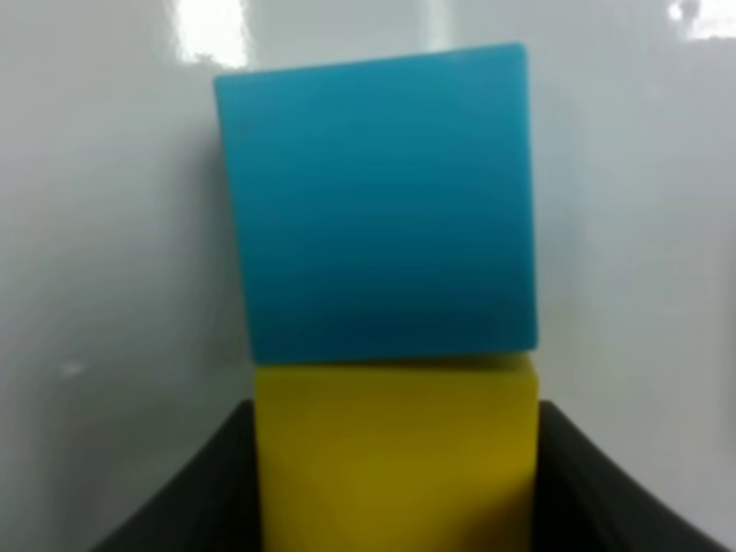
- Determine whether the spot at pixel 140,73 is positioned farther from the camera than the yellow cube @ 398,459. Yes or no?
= Yes
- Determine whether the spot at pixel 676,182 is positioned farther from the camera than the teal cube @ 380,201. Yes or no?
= Yes
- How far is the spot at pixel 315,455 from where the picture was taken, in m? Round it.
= 0.10
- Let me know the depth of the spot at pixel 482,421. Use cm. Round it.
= 10
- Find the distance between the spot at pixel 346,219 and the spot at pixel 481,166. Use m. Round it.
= 0.02
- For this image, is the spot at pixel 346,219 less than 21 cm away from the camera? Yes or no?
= Yes
